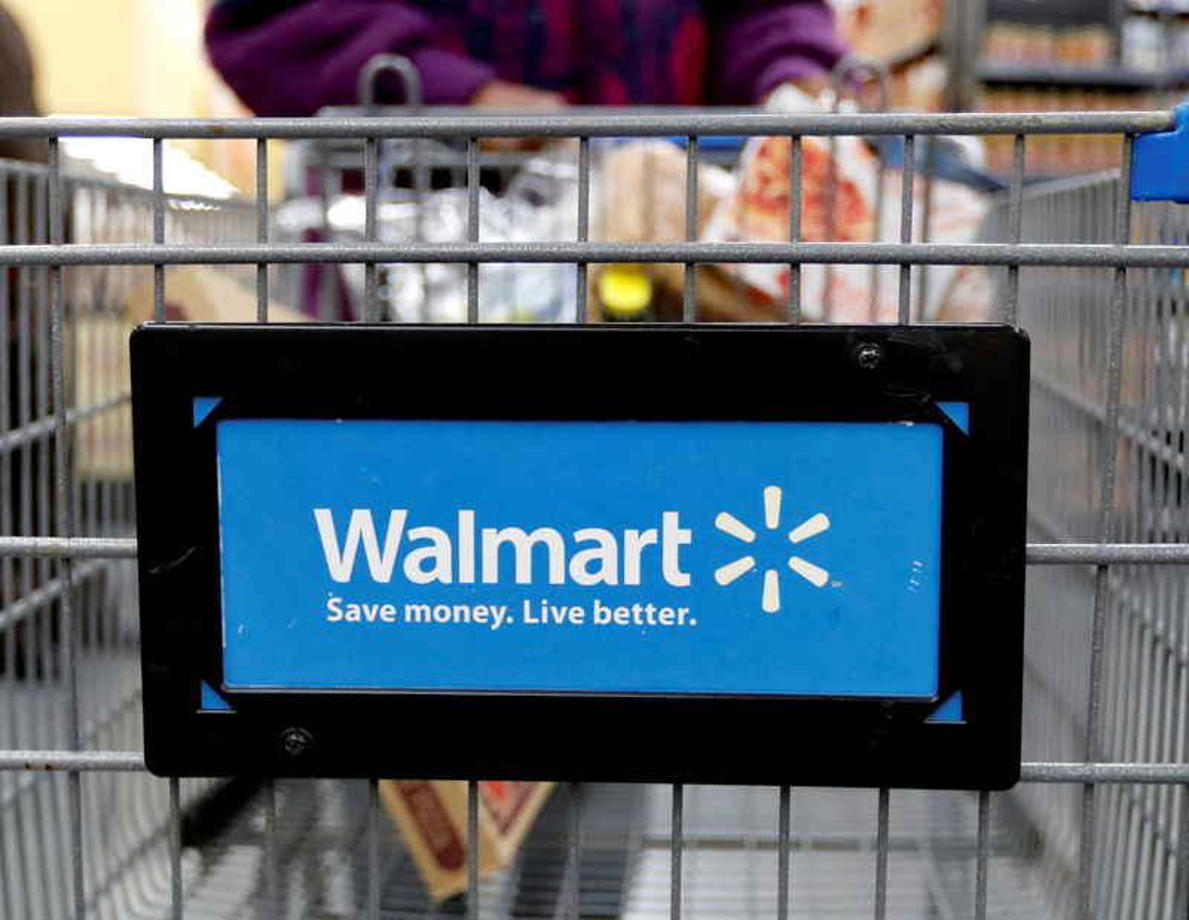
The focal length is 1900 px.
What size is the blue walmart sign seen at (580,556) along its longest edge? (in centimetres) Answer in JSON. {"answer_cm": 27.9}
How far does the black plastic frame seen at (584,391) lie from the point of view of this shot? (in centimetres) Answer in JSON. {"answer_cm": 74.3}
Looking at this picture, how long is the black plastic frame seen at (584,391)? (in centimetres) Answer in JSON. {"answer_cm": 34.9}
